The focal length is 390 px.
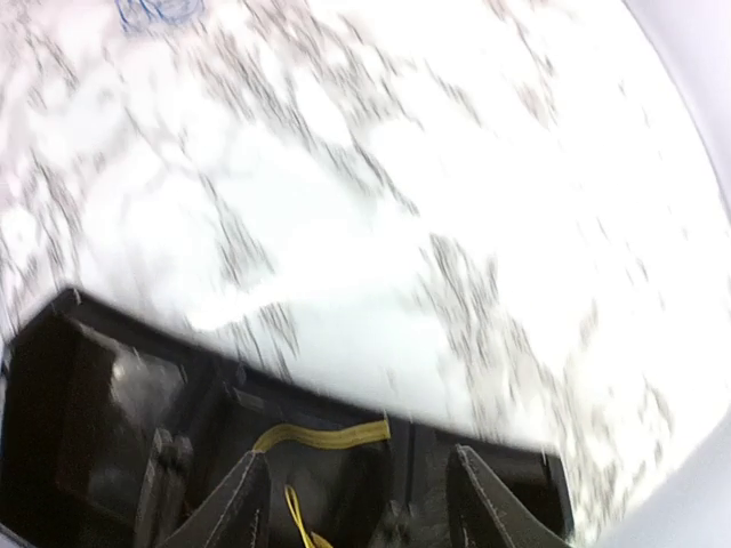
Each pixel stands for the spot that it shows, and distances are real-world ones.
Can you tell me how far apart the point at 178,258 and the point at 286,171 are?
94 millimetres

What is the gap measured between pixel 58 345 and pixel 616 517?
1.607ft

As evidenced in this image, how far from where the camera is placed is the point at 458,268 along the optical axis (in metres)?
0.27

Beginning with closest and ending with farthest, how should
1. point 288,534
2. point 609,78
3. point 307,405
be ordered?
point 307,405 → point 288,534 → point 609,78

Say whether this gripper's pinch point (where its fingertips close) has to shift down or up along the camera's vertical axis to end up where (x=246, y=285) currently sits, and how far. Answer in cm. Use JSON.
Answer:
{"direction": "up", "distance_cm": 4.2}

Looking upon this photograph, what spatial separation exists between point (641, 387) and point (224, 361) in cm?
34.4

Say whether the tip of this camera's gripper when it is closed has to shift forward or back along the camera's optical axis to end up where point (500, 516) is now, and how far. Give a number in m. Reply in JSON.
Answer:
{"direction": "back", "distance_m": 0.033}

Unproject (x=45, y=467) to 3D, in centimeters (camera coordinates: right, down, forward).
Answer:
(-23.2, 14.7, 20.4)

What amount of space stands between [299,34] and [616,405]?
0.41 meters

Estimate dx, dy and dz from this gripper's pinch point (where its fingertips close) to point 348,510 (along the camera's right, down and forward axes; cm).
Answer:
(-0.6, 11.1, 14.0)

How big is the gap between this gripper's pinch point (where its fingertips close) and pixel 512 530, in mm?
46

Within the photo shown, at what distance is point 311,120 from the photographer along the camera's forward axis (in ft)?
0.87

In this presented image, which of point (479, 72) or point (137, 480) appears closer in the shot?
point (137, 480)

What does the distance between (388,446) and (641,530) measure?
336 millimetres

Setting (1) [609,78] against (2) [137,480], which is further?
(1) [609,78]

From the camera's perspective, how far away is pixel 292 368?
0.25 meters

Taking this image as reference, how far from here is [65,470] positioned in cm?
22.1

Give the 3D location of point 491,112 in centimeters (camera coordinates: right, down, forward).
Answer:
(10.7, -12.5, 28.3)

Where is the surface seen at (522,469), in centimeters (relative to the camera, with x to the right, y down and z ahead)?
(11.0, 13.1, 22.2)

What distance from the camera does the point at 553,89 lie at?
292 millimetres

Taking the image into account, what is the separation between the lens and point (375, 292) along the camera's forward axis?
261 millimetres

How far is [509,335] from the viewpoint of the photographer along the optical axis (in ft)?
0.89

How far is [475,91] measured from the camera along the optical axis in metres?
0.28

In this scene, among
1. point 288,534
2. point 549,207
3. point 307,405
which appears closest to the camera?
point 307,405

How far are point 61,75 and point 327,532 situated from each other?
0.43m

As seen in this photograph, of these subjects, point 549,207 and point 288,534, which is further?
point 549,207

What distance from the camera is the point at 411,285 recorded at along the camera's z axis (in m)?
0.26
